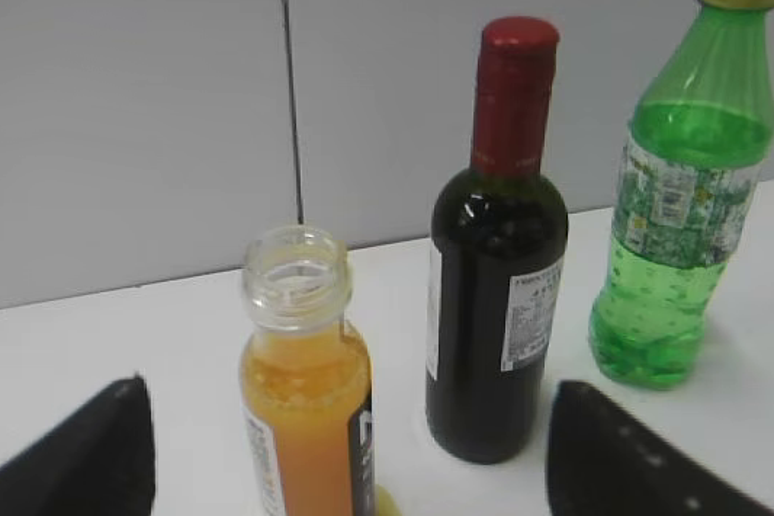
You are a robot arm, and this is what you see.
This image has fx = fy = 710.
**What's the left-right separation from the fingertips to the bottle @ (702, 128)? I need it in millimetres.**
159 mm to the right

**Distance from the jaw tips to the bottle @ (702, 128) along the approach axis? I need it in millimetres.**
about 217 mm

